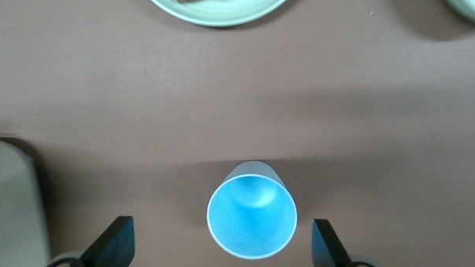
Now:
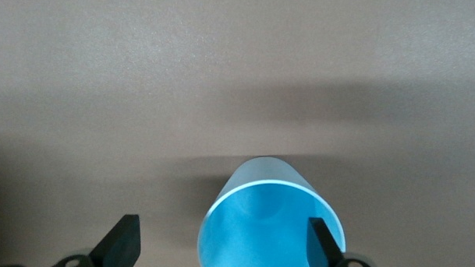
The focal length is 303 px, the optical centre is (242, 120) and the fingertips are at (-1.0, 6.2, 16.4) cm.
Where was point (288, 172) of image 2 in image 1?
[266, 170]
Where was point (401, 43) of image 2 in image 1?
[345, 78]
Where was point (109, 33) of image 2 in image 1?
[144, 78]
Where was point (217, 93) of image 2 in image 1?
[218, 117]
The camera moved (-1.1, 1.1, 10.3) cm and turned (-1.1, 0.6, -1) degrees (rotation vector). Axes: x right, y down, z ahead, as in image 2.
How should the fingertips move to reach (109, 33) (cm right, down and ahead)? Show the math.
In image 1: (144, 78)
Lens distortion: small
Without the rotation = (144, 78) rotated by (1.1, -0.6, 1) degrees = (141, 70)
Disparity in y = 70 - 33 = 37 px
Pixels from centre = 70 - 120 = -50 px
Depth = (focal length * move down - pixels from centre * move ahead) / disparity = (303 * 1.1 - (-50) * 10.3) / 37 = (333.3 - (-515)) / 37 = 848.3 / 37 = 22.9 cm
Right of the camera = (x - centre x) * depth / focal length = (109 - 242) * 22.9 / 303 = -10.1 cm
Down from the camera = (y - centre y) * depth / focal length = (33 - 120) * 22.9 / 303 = -6.6 cm
Offset = (right, down, depth) - fingertips = (-10.1, -6.6, 22.9) - (-1.0, 6.2, 16.4) = (-9.1, -12.8, 6.5) cm
Between the fingers? no
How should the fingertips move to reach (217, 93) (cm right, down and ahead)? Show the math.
In image 1: (218, 117)
Lens distortion: small
Without the rotation = (218, 117) rotated by (1.1, -0.6, 1) degrees = (215, 111)
Disparity in y = 111 - 93 = 18 px
Pixels from centre = 111 - 120 = -9 px
Depth = (focal length * move down - pixels from centre * move ahead) / disparity = (303 * 1.1 - (-9) * 10.3) / 18 = (333.3 - (-92.7)) / 18 = 426 / 18 = 23.7 cm
Right of the camera = (x - centre x) * depth / focal length = (217 - 242) * 23.7 / 303 = -2.0 cm
Down from the camera = (y - centre y) * depth / focal length = (93 - 120) * 23.7 / 303 = -2.1 cm
Offset = (right, down, depth) - fingertips = (-2.0, -2.1, 23.7) - (-1.0, 6.2, 16.4) = (-1.0, -8.3, 7.3) cm
Between the fingers? no
